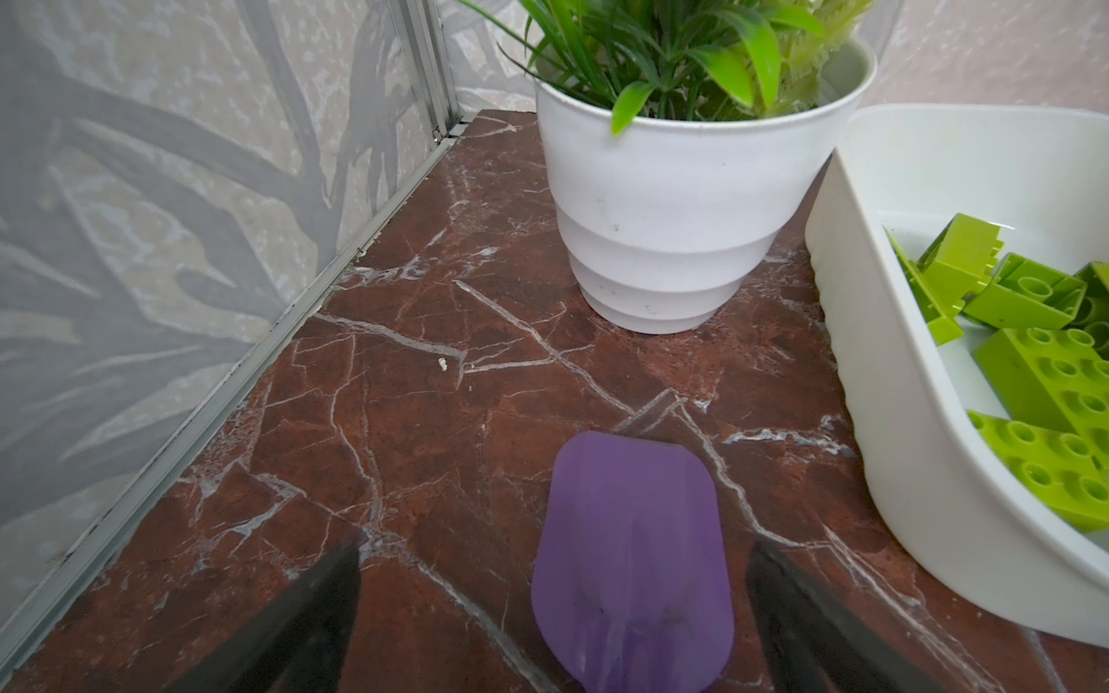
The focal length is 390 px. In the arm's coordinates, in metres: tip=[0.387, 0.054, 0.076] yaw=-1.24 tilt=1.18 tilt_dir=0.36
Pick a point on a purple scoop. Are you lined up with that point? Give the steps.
Purple scoop: pixel (629, 581)
Spot straight below the gripper: (558, 604)
Error right in the image ≈ 0.024 m
Error up in the image ≈ 0.005 m
Image right, in the arm's axes = (cos(yaw), sin(yaw)) = (cos(-1.24), sin(-1.24)) = (0.325, -0.946)
Image up, in the arm's axes = (-sin(yaw), cos(yaw)) = (0.946, 0.325)
Move = error right · image right + error up · image up = 0.024 · (0.325, -0.946) + 0.005 · (0.946, 0.325) = (0.013, -0.021) m
Goal = tip + move = (0.387, 0.054) + (0.013, -0.021) = (0.400, 0.033) m
Distance to move = √(0.013² + (-0.021)²) = 0.025 m
Lined up (within 0.02 m)? 0.025 ≥ 0.02, so no
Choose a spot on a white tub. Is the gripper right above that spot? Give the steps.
White tub: pixel (1014, 167)
Spot straight below the gripper: (558, 604)
Error right in the image ≈ 0.271 m
Error up in the image ≈ 0.195 m
Image right, in the arm's axes = (cos(yaw), sin(yaw)) = (cos(-1.24), sin(-1.24)) = (0.325, -0.946)
Image up, in the arm's axes = (-sin(yaw), cos(yaw)) = (0.946, 0.325)
Move = error right · image right + error up · image up = 0.271 · (0.325, -0.946) + 0.195 · (0.946, 0.325) = (0.273, -0.193) m
Goal = tip + move = (0.387, 0.054) + (0.273, -0.193) = (0.660, -0.139) m
Distance to move = √(0.273² + (-0.193)²) = 0.334 m
Lined up (within 0.02 m)? 0.334 ≥ 0.02, so no
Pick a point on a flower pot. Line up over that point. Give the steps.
Flower pot: pixel (676, 198)
Spot straight below the gripper: (558, 604)
Error right in the image ≈ 0.048 m
Error up in the image ≈ 0.102 m
Image right, in the arm's axes = (cos(yaw), sin(yaw)) = (cos(-1.24), sin(-1.24)) = (0.325, -0.946)
Image up, in the arm's axes = (-sin(yaw), cos(yaw)) = (0.946, 0.325)
Move = error right · image right + error up · image up = 0.048 · (0.325, -0.946) + 0.102 · (0.946, 0.325) = (0.112, -0.012) m
Goal = tip + move = (0.387, 0.054) + (0.112, -0.012) = (0.499, 0.042) m
Distance to move = √(0.112² + (-0.012)²) = 0.113 m
Lined up before moving (within 0.02 m)? 0.113 ≥ 0.02, so no
